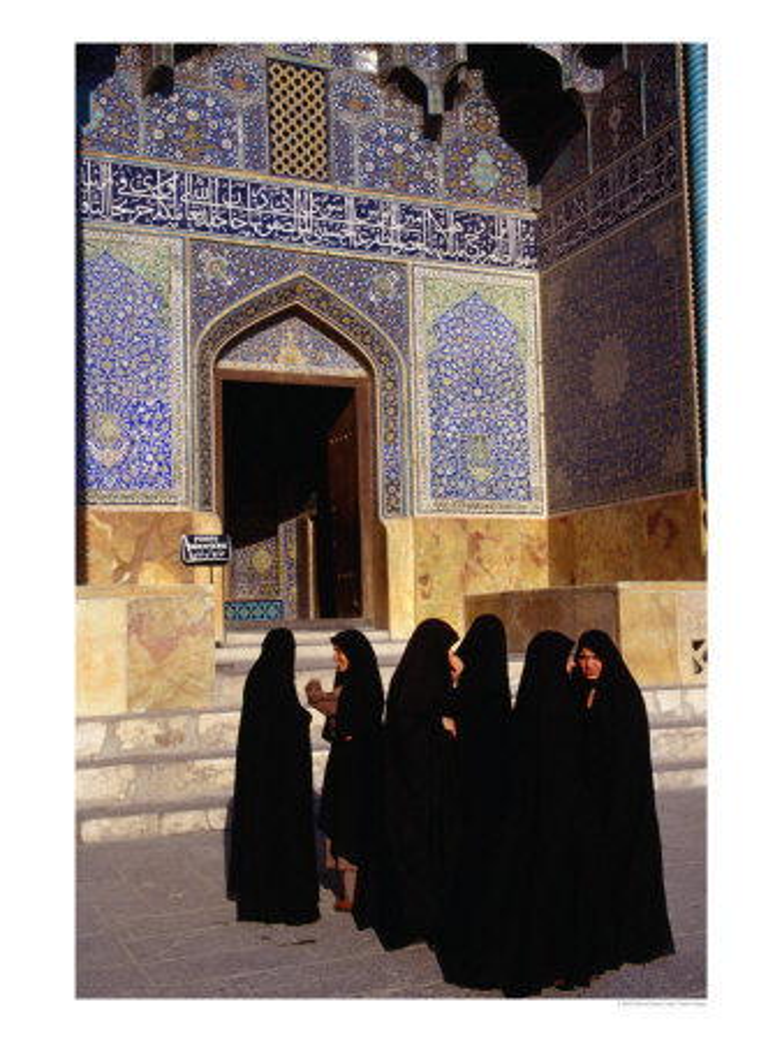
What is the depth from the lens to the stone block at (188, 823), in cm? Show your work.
Edges: (156, 824), (219, 819)
Actual size across the view ~ 27.6 cm
Size in pixels = sqrt((219 - 156)**2 + (824 - 819)**2) = 63 px
Focal length ~ 1140 px
Distance = focal length * actual size / size in pixels = 1140 * 27.6 / 63 = 499.4 cm
